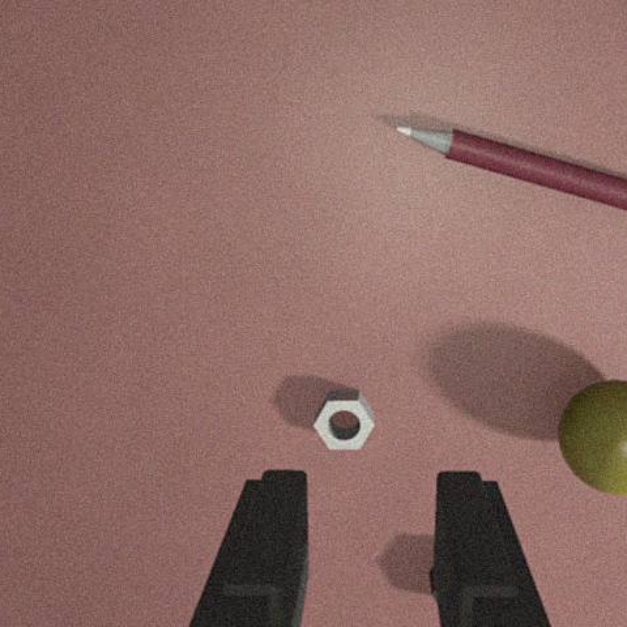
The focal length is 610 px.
1. Along the tool's up/down axis, how far is the pen near (598, 187) from the gripper's pointing line?
For the arm to point straight at the pen near (598, 187), its up/down shift in the gripper's own frame is 0.062 m up.
2. Is the nut near (341, 434) still farther away than 0.06 m along the line the tool tip is pointing?
yes
3. The ball near (619, 438) or pixel (81, 406): which one is nearer the fingertips?
Between the ball near (619, 438) and pixel (81, 406), the closer to the fingers is the ball near (619, 438).
4. Give the along-axis distance from the fingertip plane to pixel (229, 477).
The along-axis distance from the fingertips to pixel (229, 477) works out to 0.108 m.
5. How far should the end effector advance along its axis to be level with the pen near (598, 187)?
Along where the gripper points, the separation between its tips and the pen near (598, 187) is 0.096 m.
6. Would the gripper have to move left or right to meet the nut near (341, 434)?
In this image, the nut near (341, 434) sits on the gripper's left.
